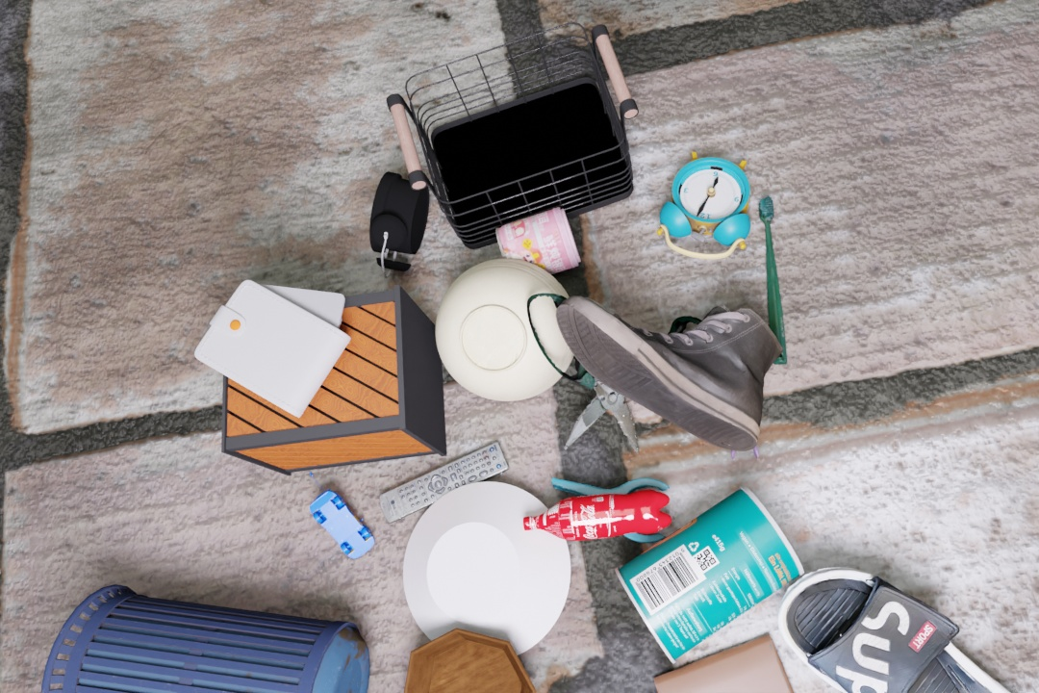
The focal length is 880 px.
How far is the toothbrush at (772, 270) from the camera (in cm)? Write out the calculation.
Edges: (764, 197), (780, 364)
True size across the line of sight ≈ 17.9 cm
Size in pixels = √((780 − 764)² + (364 − 197)²) = 168 px
Depth = focal length × true size / size in pixels = 880 × 17.9 / 168 = 93.8 cm
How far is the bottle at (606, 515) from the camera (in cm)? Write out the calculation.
Edges: (523, 525), (666, 511)
True size across the line of sight ≈ 13.9 cm
Size in pixels = √((666 − 523)² + (525 − 511)²) = 144 px
Depth = focal length × true size / size in pixels = 880 × 13.9 / 144 = 84.9 cm
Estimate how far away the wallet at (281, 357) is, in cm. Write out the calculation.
Edges: (339, 293), (271, 404)
True size across the line of sight ≈ 11.9 cm
Size in pixels = √((339 − 271)² + (404 − 293)²) = 130 px
Depth = focal length × true size / size in pixels = 880 × 11.9 / 130 = 80.6 cm
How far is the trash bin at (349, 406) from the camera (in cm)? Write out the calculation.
Edges: (223, 379), (443, 379)
True size across the line of sight ≈ 22.0 cm
Size in pixels = 443 − 223 = 220 px
Depth = focal length × true size / size in pixels = 880 × 22.0 / 220 = 88.0 cm
